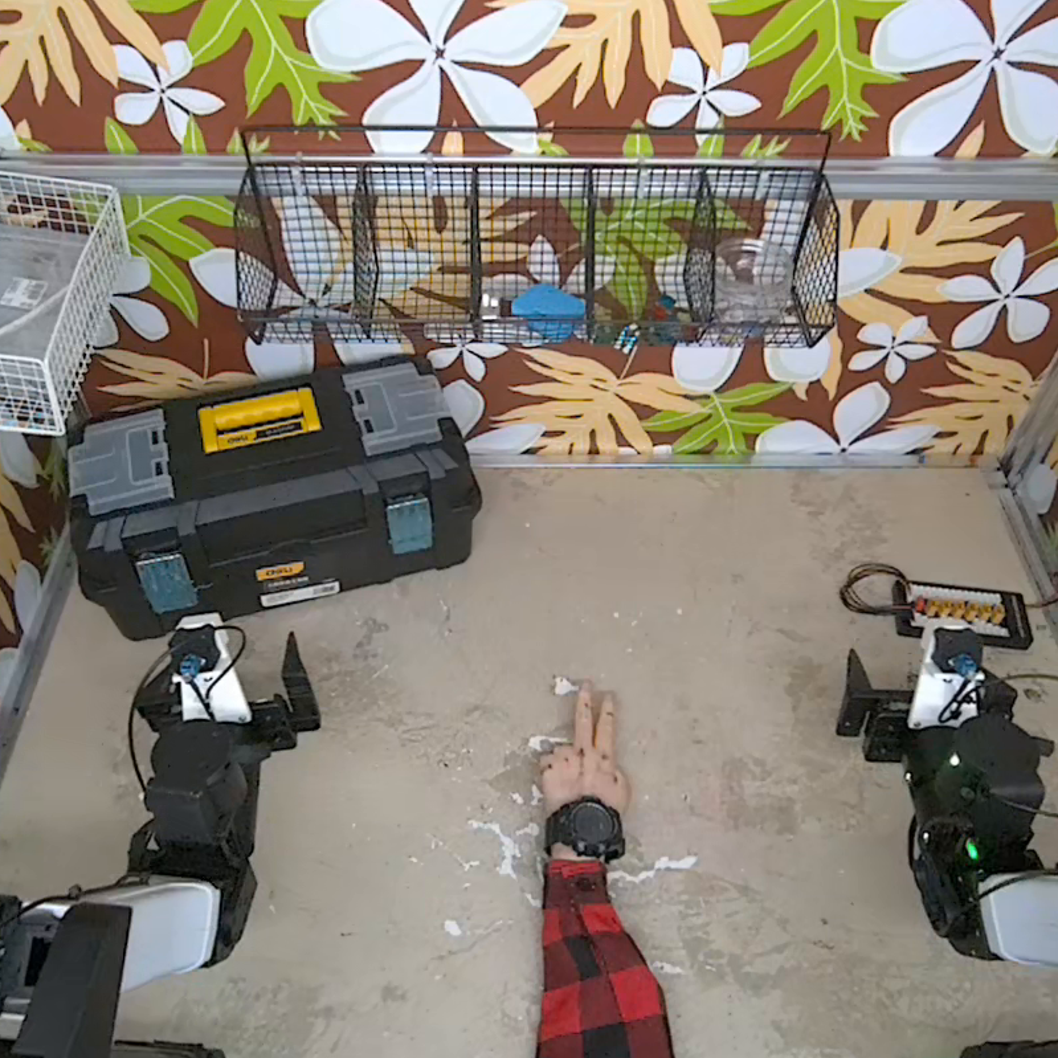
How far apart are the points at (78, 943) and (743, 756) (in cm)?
68.1
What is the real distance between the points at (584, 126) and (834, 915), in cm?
77.3
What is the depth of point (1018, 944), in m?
0.639
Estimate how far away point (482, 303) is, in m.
0.970
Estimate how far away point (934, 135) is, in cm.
93.4
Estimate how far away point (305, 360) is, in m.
1.152
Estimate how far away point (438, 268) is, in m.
1.021
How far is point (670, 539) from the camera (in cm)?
115.4
